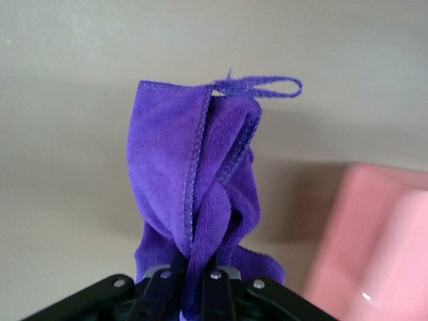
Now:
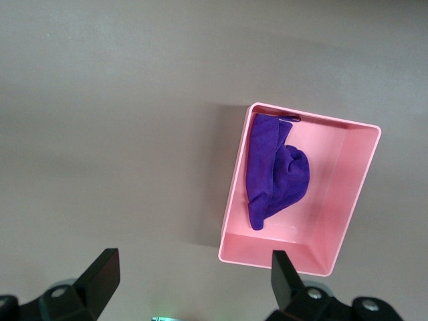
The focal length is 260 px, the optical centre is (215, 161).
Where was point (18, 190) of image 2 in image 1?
out of view
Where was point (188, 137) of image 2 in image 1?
hidden
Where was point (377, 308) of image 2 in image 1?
on the gripper
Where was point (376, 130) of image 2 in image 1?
out of view
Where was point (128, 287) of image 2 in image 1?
out of view
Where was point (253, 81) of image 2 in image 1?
[369, 120]
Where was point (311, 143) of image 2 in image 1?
out of view
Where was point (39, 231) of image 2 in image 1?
out of view
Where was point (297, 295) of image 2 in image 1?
on the gripper
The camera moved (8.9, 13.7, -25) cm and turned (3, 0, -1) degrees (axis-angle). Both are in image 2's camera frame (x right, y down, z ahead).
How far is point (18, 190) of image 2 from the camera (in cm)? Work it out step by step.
In image 1: out of view, so can't triangulate
Estimated depth ≈ 58.2 cm
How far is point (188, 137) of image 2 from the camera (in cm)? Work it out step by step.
In image 1: hidden, so can't triangulate
Estimated depth ≈ 55.5 cm
